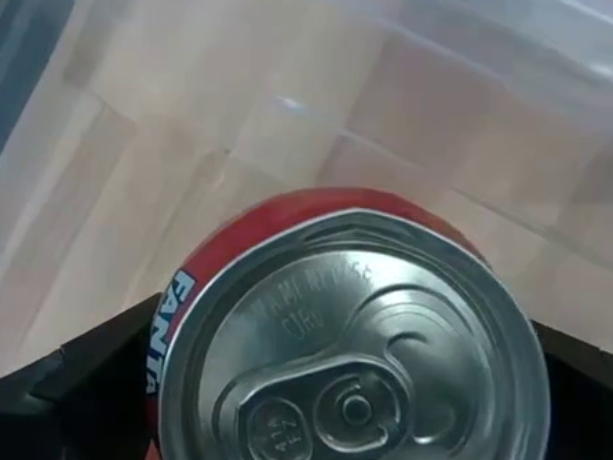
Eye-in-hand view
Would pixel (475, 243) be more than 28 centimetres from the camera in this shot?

no

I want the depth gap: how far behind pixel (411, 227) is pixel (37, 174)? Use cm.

12.1 centimetres

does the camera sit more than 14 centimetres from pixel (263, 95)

yes

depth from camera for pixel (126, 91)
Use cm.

19.2 centimetres

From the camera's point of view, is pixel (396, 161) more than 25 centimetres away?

no

